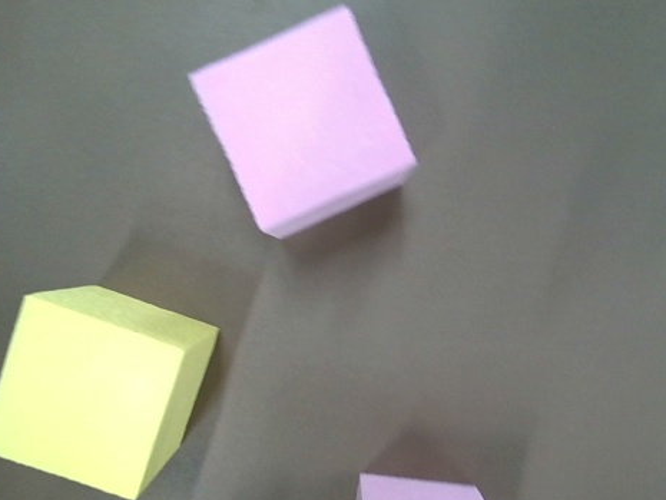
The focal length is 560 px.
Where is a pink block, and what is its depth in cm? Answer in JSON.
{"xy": [305, 116], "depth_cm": 19.7}
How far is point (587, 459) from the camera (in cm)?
27.9
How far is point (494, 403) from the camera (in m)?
0.273
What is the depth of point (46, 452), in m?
0.199
